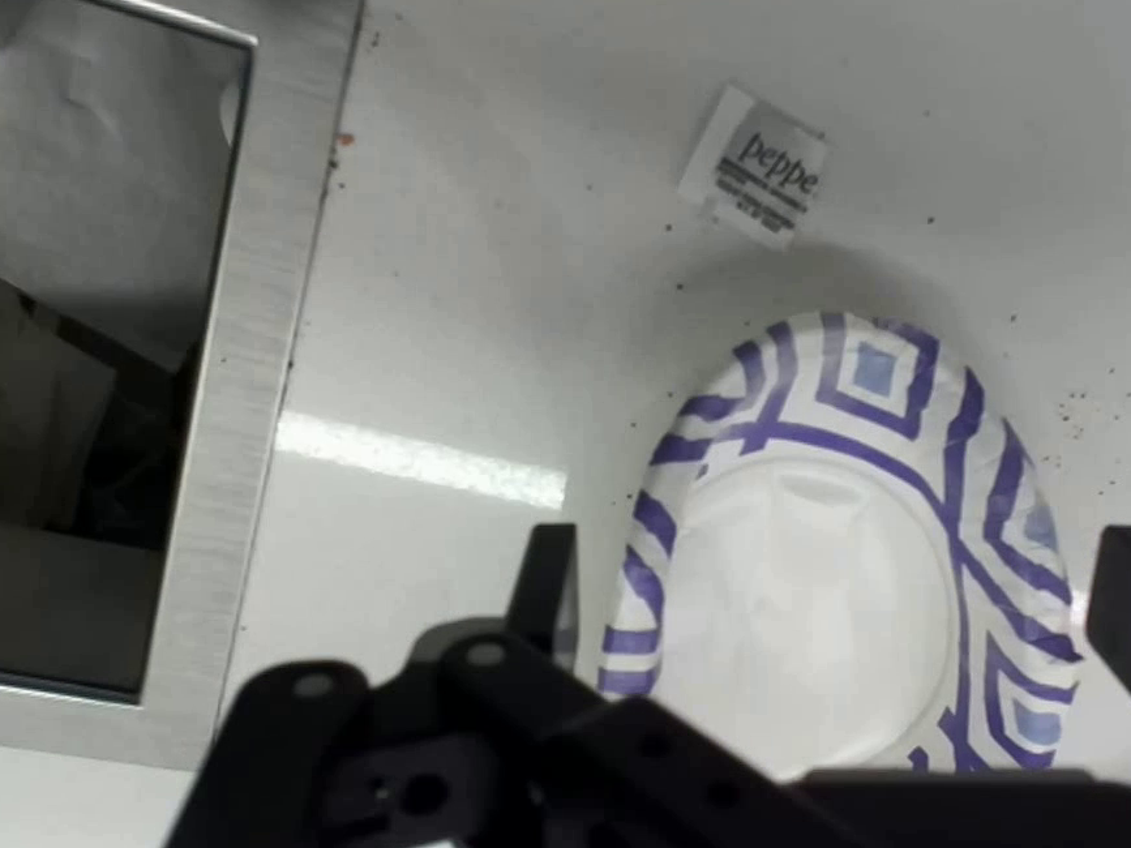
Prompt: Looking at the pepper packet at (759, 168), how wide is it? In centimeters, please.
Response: 3.0 cm

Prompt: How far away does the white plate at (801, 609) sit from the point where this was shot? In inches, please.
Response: 10.0 in

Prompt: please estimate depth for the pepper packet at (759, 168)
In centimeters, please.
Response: 21.5 cm

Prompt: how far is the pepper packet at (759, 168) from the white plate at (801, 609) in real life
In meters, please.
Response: 0.114 m

